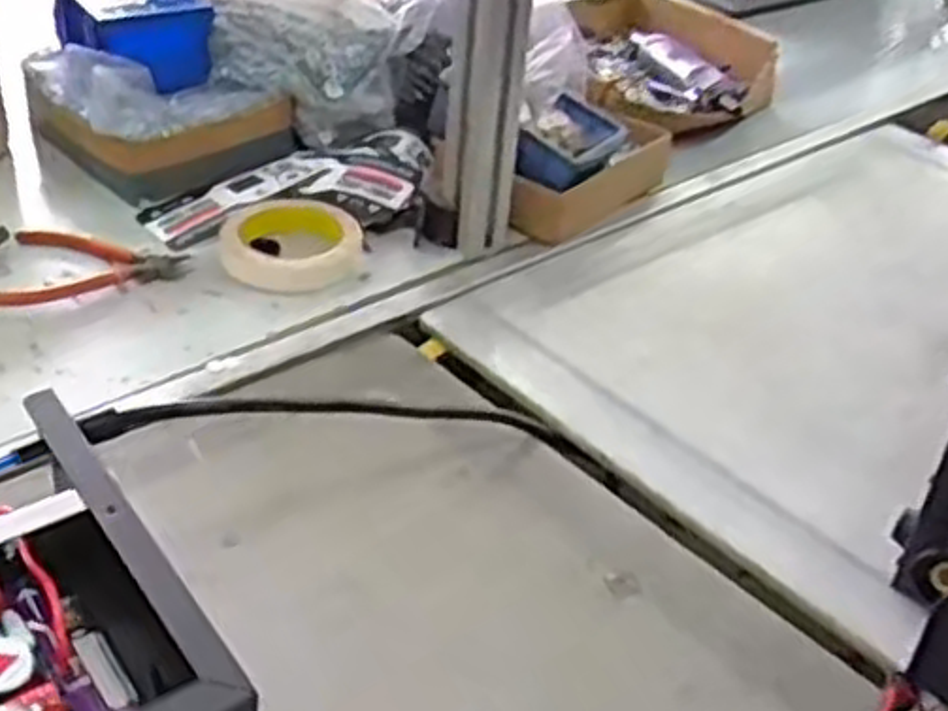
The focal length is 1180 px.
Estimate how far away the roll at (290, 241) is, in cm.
90.2
